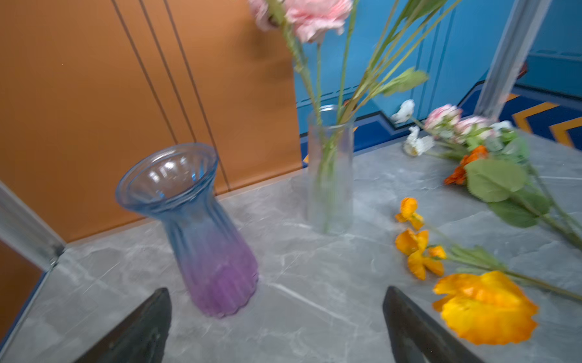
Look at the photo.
Question: please estimate depth for point (395, 105)
Report lengths in m. Number only.
Answer: 0.597

Question: What's the z-distance of point (137, 83) from the camera? Report lengths in m. Number only.
Answer: 0.373

Question: How far is it from the largest yellow-orange bloom located at (484, 308) over to the blue-purple vase located at (206, 240)? Report lengths in m. Number only.
Answer: 0.264

Question: As seen in the photo, which lies farther from the camera: the blue-purple vase located at (206, 240) or the largest yellow-orange bloom located at (484, 308)?
Answer: blue-purple vase

Question: Tell me the distance from the viewpoint to point (142, 143). Report lengths in m. Number only.
Answer: 0.428

Question: please estimate depth for point (41, 78)
Report lengths in m. Number only.
Answer: 0.323

Question: Point (501, 48) vs point (263, 191), which is nearer the lens?
Answer: point (263, 191)

